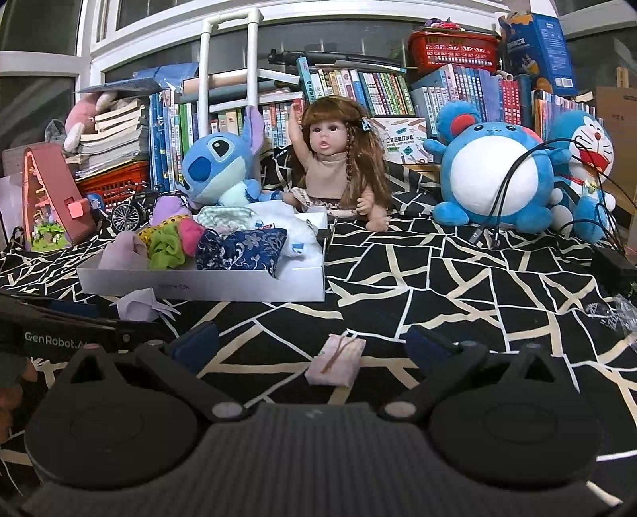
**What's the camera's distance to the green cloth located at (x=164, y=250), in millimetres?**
320 mm

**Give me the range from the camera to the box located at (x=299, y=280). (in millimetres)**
258 mm

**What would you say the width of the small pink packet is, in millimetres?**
29 mm

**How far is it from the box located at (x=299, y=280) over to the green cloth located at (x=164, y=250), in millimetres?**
178 mm

